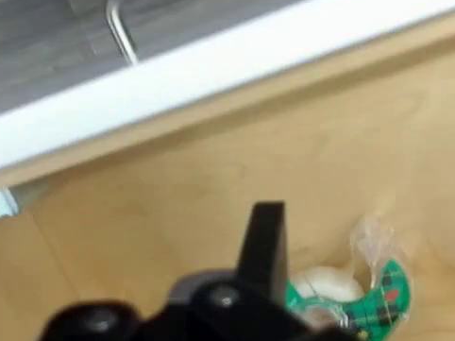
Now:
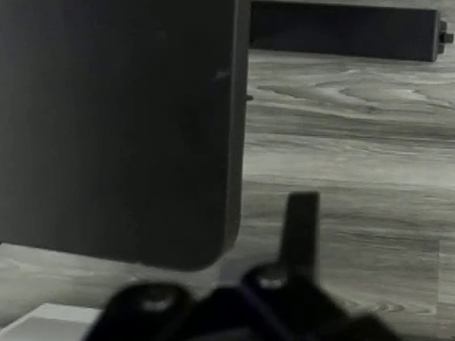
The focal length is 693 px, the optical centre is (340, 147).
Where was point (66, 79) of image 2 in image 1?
out of view
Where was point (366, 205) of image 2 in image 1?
hidden
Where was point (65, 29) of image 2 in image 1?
out of view
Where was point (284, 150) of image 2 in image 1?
out of view
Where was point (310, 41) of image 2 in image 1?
out of view
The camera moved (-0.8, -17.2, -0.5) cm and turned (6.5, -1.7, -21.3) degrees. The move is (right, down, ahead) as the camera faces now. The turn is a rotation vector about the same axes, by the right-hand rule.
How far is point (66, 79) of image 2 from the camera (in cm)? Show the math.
Match in image 1: out of view, so can't triangulate
Depth by eye ≈ 33.0 cm
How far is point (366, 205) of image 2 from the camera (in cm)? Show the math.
Match in image 1: hidden, so can't triangulate
Depth by eye ≈ 103.9 cm
